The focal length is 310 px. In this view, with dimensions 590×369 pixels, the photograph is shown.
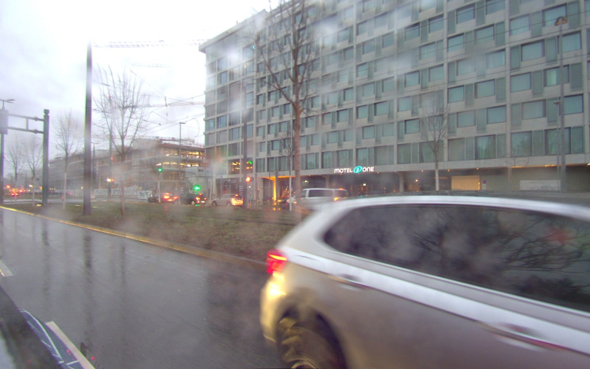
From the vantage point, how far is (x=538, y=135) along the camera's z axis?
29.0 m

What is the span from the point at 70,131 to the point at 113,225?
41.0 feet

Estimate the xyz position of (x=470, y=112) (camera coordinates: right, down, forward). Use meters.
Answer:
(19.38, -7.48, 32.99)

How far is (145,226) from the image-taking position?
39.5 ft

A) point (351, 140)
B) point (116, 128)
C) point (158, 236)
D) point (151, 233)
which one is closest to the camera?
point (158, 236)

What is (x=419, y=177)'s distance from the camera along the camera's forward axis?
125 feet

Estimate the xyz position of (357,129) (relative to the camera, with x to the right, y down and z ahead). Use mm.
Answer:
(9135, -7064, 41706)

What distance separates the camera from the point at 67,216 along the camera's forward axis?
56.2ft

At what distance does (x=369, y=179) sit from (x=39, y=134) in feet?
118

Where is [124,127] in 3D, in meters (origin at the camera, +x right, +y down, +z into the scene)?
(-7.39, -2.42, 13.64)

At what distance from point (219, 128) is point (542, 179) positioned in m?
55.0

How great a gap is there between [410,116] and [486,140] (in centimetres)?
1169

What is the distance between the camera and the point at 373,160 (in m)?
39.9

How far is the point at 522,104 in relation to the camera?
3002cm

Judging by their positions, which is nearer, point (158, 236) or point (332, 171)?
point (158, 236)

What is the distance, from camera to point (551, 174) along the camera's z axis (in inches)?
1179

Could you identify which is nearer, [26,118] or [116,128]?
[116,128]

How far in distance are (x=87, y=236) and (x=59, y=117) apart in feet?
48.1

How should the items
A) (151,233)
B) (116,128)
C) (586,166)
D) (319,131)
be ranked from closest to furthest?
(151,233), (116,128), (586,166), (319,131)

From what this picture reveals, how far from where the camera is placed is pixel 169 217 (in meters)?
15.7

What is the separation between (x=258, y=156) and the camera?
179 feet

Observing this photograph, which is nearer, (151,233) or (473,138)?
(151,233)

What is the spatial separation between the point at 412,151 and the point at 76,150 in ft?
109
